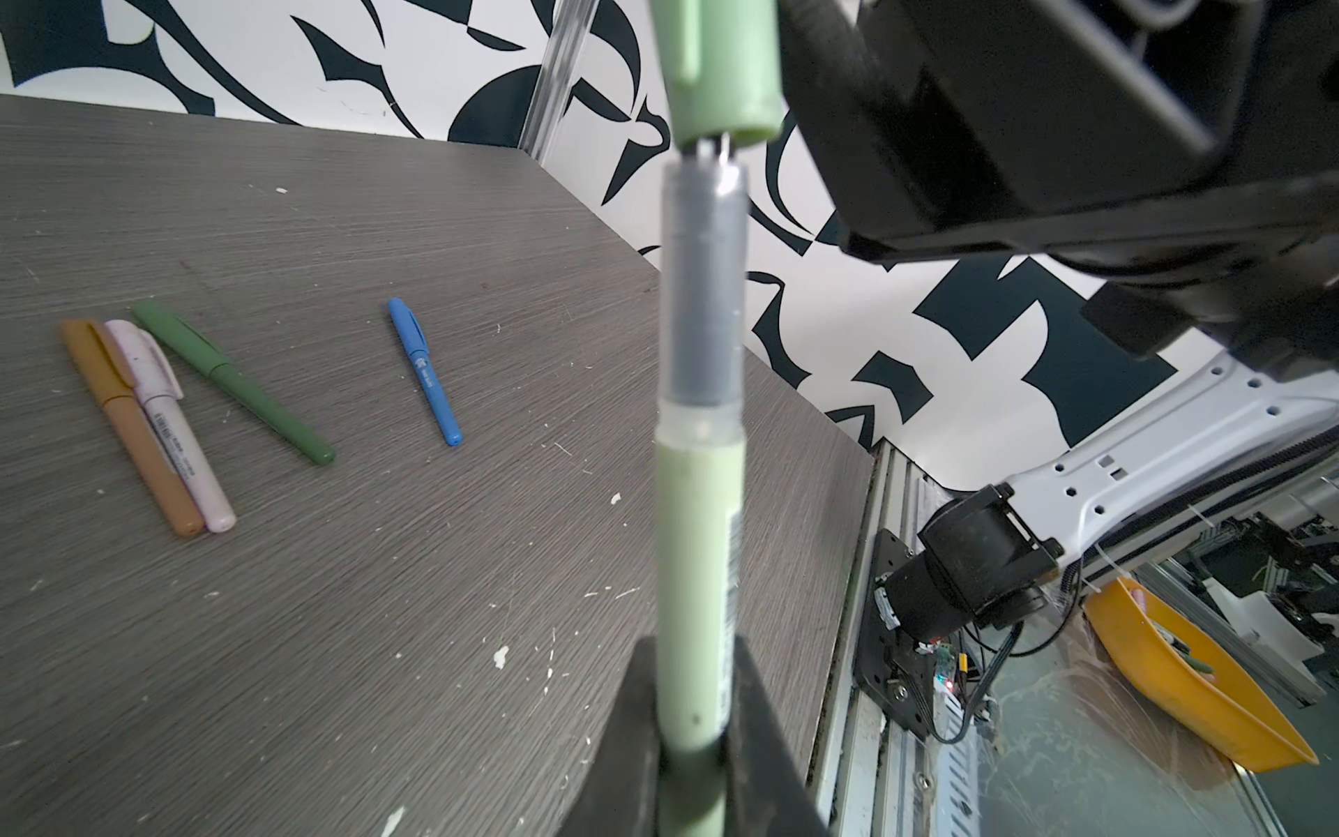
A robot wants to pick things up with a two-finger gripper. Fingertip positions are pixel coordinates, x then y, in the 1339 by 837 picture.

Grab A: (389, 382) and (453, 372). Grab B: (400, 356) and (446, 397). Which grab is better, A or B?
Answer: A

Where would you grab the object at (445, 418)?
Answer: [[398, 373], [444, 370]]

